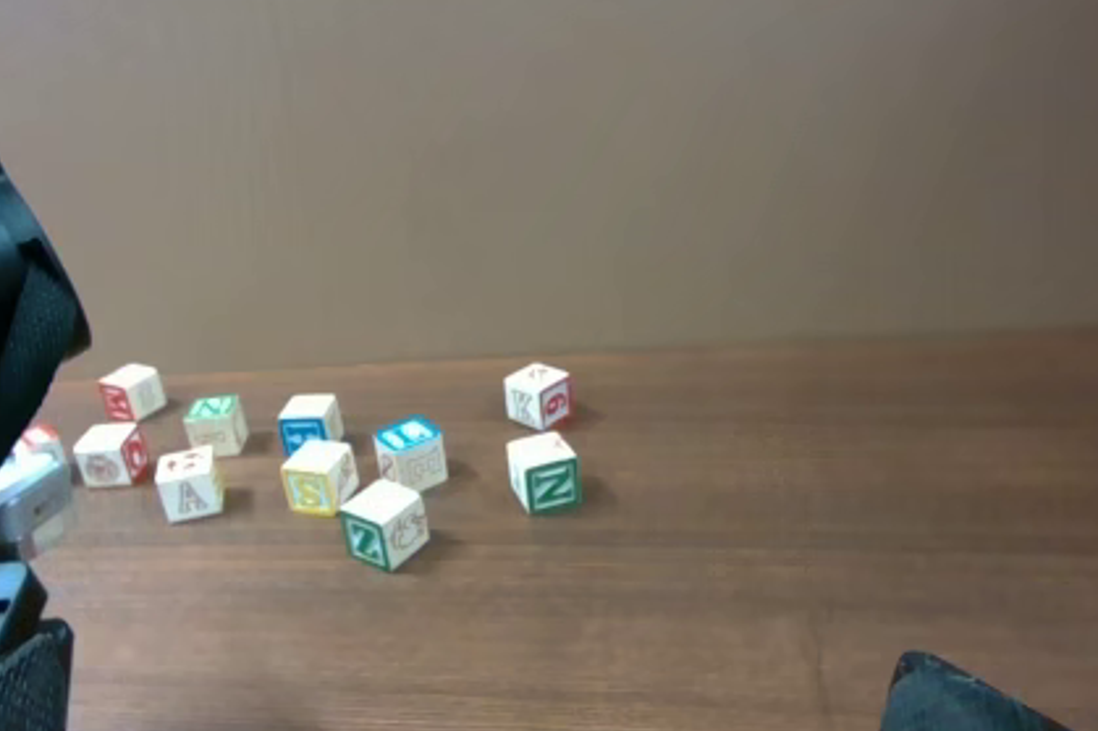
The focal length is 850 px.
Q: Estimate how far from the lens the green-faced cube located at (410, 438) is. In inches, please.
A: 18.7
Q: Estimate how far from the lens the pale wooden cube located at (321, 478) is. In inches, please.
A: 18.2
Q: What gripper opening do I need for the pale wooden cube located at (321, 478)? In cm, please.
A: 4.1
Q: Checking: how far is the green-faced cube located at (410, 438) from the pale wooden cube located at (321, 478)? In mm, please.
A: 53
